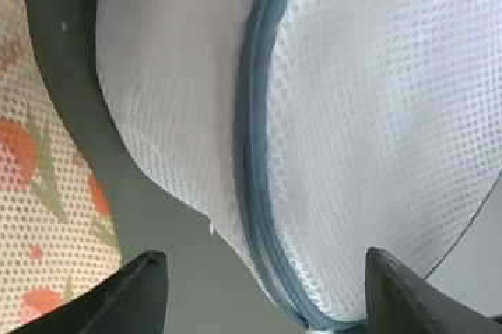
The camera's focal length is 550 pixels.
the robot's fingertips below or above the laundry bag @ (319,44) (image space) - Below
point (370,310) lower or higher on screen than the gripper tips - Lower
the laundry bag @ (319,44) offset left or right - Right by 0.6 inches
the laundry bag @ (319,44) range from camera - 5.9 inches
